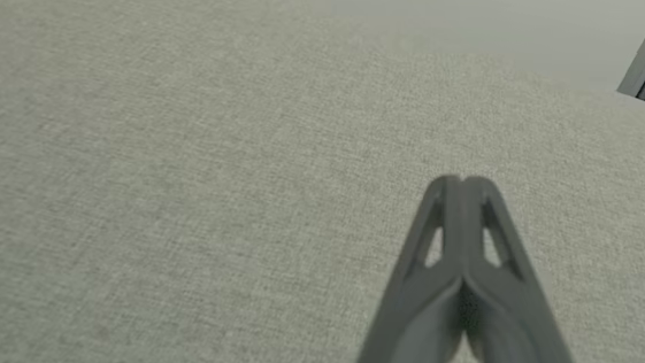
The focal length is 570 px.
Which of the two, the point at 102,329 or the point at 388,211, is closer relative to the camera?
the point at 102,329

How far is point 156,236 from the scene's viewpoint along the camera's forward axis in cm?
22.2

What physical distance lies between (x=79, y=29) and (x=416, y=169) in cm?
19.3

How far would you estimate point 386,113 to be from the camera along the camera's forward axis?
307 mm

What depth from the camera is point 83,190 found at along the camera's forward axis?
0.235m

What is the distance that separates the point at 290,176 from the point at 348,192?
0.085 feet

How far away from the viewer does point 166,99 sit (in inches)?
11.32

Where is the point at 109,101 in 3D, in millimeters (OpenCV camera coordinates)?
(-92, -36, 280)

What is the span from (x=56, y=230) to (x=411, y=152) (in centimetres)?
14.8

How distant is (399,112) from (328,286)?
0.427 ft

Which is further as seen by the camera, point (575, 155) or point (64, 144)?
point (575, 155)

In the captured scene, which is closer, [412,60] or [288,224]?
[288,224]

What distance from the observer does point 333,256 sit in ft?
0.733

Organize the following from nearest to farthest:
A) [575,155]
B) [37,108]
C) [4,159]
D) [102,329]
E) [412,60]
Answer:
1. [102,329]
2. [4,159]
3. [37,108]
4. [575,155]
5. [412,60]

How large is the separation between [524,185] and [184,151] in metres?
0.158

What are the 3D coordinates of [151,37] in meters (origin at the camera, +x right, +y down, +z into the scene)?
(-0.090, -0.079, 0.333)

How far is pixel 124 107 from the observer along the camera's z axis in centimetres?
27.9

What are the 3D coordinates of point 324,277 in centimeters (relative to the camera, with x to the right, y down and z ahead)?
(0.1, 3.5, 21.5)

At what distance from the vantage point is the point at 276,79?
12.49 inches

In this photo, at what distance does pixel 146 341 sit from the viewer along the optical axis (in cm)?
19.1

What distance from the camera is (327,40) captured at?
37.4 cm

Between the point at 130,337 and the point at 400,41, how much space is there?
0.281 m

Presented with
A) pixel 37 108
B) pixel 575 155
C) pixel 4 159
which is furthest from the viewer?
pixel 575 155
